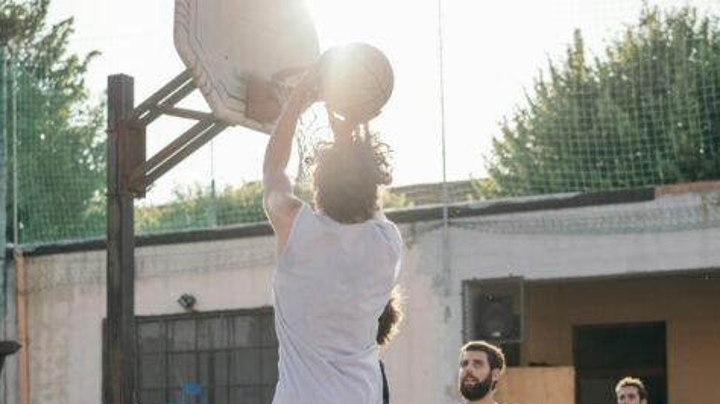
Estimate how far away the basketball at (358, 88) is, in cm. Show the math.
Opposite edges: (358, 41), (358, 124)
Real size ≈ 25.1 cm
Apparent size = 124 − 41 = 83 px
Focal length ≈ 1410 px
Depth = focal length × real size ÷ apparent size = 1410 × 25.1 ÷ 83 = 426.4 cm
